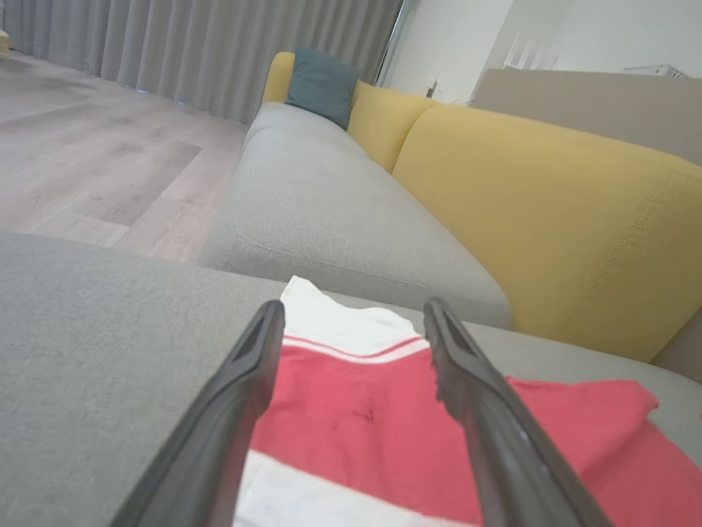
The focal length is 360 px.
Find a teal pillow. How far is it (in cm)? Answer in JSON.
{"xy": [324, 79], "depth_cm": 242.4}
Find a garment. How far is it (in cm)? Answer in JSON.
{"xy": [356, 458], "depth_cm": 19.6}
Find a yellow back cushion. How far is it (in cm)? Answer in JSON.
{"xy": [600, 225], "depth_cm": 60.6}
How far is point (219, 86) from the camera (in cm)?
313.6
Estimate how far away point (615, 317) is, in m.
0.632
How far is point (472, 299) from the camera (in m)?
0.630
